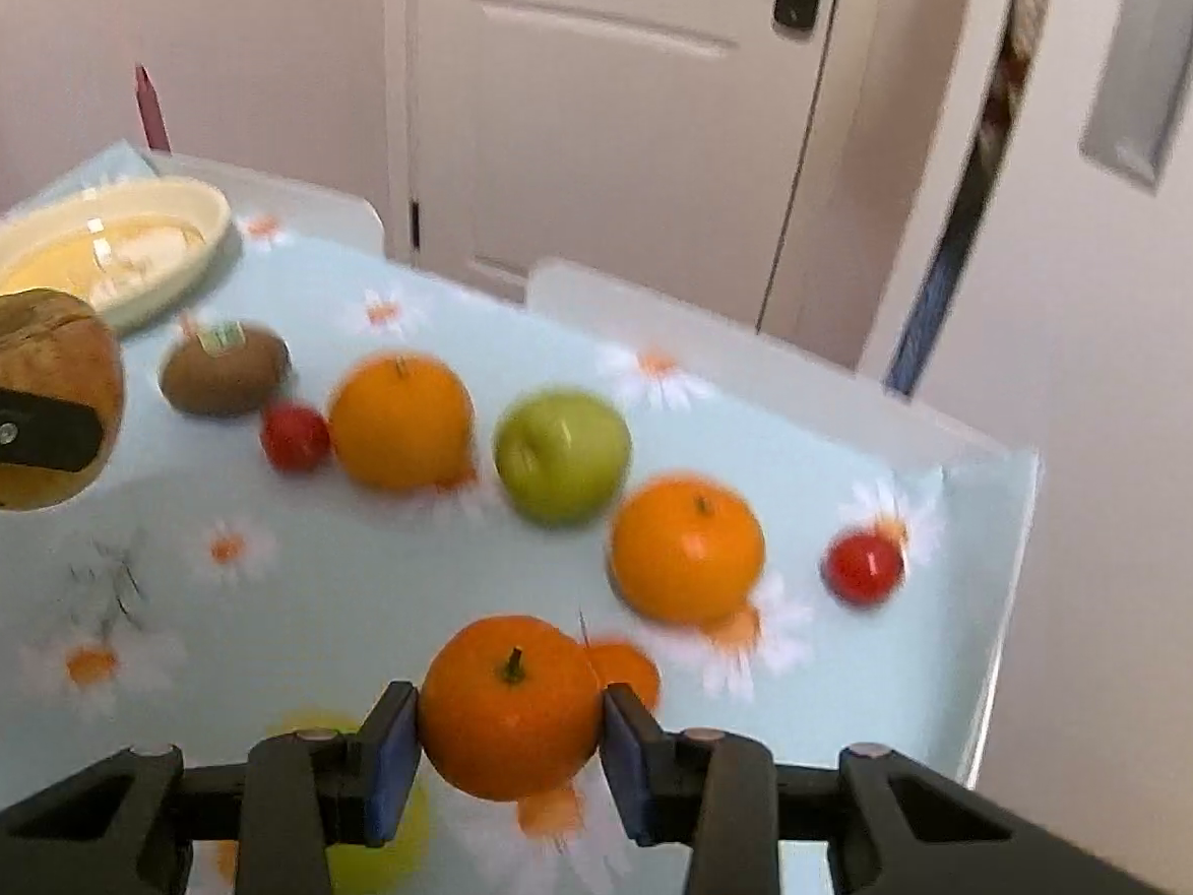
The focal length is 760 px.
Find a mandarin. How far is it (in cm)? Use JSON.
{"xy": [510, 710], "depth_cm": 12.8}
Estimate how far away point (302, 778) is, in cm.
8.5
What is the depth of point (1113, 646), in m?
0.394
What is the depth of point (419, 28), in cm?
122.2
